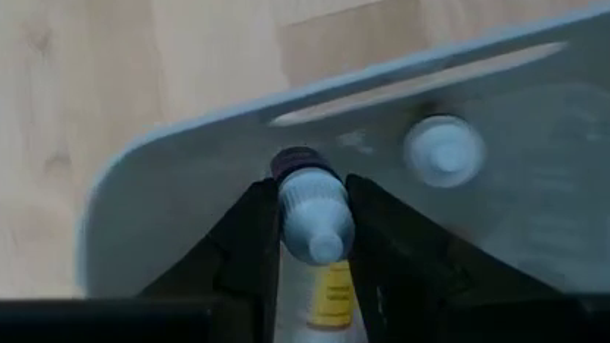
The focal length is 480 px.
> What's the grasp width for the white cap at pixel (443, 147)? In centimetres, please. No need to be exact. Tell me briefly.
About 2 cm.
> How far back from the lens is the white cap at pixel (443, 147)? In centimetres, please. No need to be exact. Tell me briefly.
Somewhere near 13 cm.
